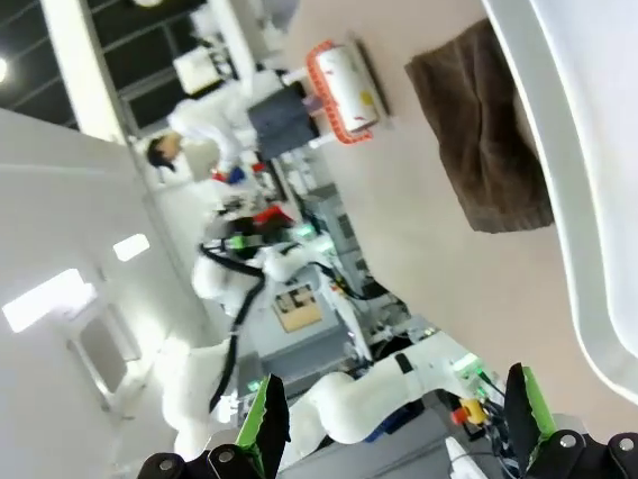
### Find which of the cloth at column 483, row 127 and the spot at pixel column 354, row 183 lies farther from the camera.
spot at pixel column 354, row 183

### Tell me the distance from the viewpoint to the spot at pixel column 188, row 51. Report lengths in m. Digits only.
5.6

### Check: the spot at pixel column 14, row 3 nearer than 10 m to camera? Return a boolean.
true

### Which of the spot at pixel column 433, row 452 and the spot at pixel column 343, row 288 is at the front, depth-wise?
spot at pixel column 343, row 288

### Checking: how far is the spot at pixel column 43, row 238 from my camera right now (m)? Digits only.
2.6

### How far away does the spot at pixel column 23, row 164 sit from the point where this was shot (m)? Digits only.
2.6

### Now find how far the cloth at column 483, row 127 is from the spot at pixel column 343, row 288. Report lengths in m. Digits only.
2.2

